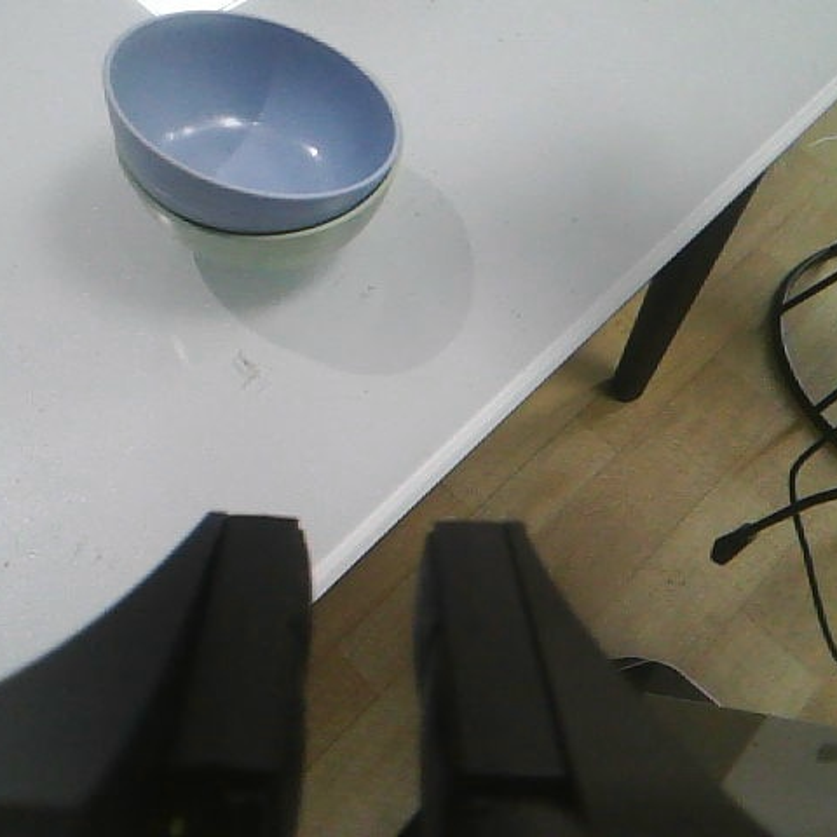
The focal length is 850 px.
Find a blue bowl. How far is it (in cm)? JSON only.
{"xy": [251, 126], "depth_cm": 45.1}
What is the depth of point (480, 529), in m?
0.109
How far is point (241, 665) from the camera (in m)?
0.084
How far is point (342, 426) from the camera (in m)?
0.390
